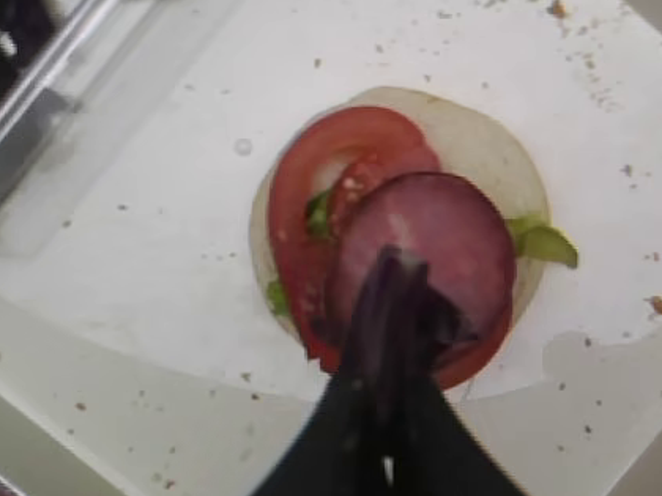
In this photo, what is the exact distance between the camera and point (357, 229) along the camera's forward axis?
0.736ft

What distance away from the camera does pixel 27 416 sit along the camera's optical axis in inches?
10.63

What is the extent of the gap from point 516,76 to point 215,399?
14.9 centimetres

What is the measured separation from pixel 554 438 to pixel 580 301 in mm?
48

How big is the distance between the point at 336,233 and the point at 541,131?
8.0cm

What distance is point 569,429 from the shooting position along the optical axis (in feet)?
0.853

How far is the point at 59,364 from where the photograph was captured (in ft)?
0.884

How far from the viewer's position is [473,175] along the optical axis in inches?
9.45

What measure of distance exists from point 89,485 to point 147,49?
0.482ft

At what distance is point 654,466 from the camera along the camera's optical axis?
0.827 ft

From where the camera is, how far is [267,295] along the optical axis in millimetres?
255

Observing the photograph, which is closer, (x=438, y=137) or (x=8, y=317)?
(x=438, y=137)

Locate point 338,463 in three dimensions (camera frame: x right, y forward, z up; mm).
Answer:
(1, 88, -25)

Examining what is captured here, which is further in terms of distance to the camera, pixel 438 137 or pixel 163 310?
pixel 163 310

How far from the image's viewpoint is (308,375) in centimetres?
26.4

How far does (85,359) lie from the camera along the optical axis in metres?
0.269

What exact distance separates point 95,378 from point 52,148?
0.079 meters

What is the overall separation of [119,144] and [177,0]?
0.051 metres

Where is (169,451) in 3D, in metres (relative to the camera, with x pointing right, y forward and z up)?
(-0.055, 0.269, -0.070)

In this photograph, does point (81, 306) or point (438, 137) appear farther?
point (81, 306)

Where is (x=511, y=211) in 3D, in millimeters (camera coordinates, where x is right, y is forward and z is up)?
(57, 239, 11)
